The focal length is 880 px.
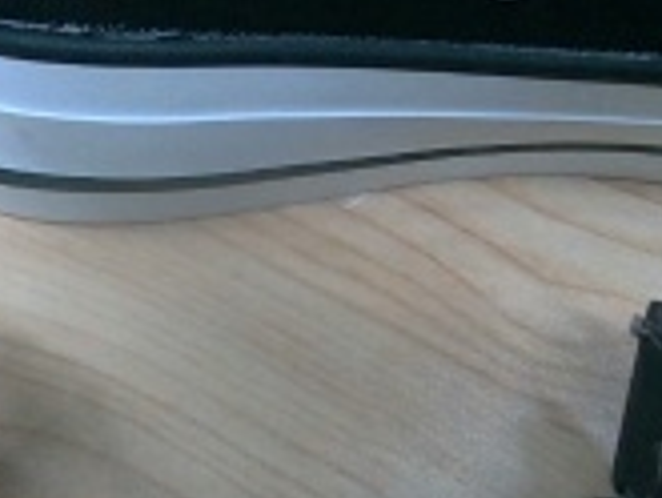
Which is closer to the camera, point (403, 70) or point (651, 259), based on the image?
point (403, 70)

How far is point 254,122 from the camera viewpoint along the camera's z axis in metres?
0.10

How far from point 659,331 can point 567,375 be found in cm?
2.8

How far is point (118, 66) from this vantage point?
3.79 inches

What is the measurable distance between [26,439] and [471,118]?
0.215 feet

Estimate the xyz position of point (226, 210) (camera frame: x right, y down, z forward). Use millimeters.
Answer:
(-15, -5, 120)

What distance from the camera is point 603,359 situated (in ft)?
0.38

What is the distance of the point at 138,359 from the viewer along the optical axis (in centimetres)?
10.8

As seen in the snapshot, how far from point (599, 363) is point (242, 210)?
51 millimetres

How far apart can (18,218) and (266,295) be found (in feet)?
0.12

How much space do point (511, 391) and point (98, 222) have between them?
0.193 ft

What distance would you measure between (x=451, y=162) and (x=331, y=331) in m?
0.03

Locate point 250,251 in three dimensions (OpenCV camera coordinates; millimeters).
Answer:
(-11, 0, 119)

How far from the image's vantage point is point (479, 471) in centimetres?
10.6

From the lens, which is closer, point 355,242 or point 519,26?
point 519,26

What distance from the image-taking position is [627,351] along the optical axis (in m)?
0.12

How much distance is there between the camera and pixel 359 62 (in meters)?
0.10

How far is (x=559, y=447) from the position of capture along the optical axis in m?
0.11

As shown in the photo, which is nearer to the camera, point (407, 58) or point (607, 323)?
point (407, 58)

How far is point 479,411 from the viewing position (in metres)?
0.11

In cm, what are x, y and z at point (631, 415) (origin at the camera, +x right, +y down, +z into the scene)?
(3.0, 1.7, 9.1)
